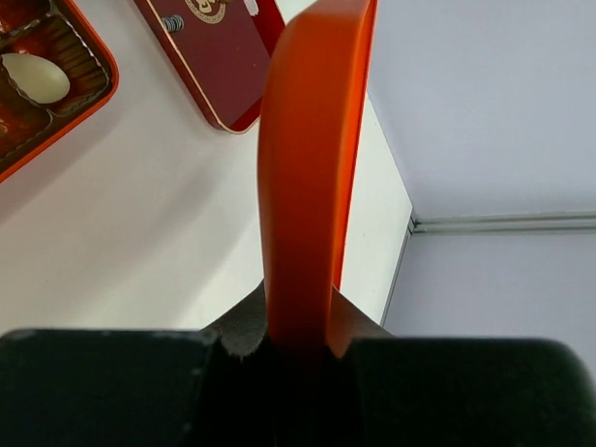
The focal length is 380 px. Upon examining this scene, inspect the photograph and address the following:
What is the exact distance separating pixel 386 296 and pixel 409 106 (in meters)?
0.34

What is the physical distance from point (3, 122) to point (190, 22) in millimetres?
190

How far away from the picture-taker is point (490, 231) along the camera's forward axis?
0.78m

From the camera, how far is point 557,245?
27.38 inches

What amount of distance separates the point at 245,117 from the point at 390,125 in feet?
1.32

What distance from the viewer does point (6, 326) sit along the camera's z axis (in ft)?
0.73

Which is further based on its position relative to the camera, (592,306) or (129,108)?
(592,306)

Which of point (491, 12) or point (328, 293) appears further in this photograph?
point (491, 12)

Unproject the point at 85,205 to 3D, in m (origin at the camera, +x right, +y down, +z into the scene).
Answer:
(-0.146, -0.012, 0.261)

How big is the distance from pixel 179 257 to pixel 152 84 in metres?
0.14

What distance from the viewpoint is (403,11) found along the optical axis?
0.55 metres

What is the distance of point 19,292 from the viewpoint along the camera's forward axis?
0.23m

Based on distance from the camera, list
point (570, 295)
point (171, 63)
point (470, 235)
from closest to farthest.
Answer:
1. point (171, 63)
2. point (570, 295)
3. point (470, 235)

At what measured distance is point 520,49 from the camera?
52.7 centimetres

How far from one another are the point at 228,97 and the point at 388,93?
0.38m

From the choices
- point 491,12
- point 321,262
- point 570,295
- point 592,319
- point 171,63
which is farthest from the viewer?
point 570,295

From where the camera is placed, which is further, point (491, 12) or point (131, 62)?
point (491, 12)

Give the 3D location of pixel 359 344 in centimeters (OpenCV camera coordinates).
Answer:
(0.5, 1.1, 3.4)

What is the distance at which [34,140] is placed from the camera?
0.631 ft

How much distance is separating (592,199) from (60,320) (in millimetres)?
805

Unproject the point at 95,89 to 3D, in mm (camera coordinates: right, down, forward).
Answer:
(-120, -79, 223)

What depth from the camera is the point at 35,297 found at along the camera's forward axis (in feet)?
0.77

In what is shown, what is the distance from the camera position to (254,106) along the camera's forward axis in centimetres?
39.8
